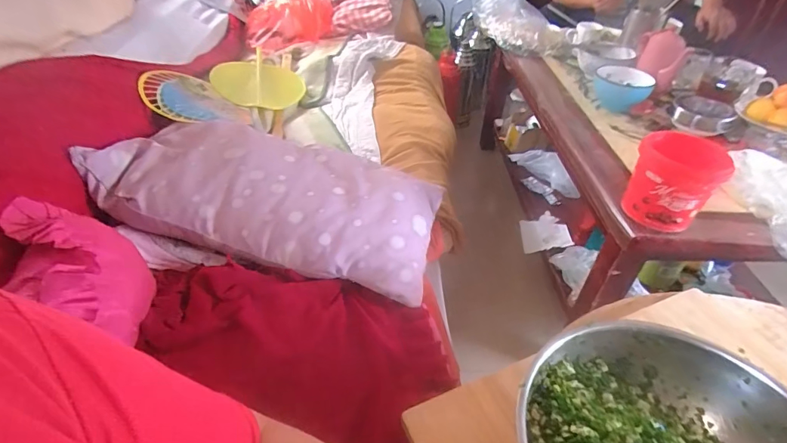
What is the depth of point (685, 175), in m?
0.678
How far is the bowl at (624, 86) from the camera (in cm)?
111.2
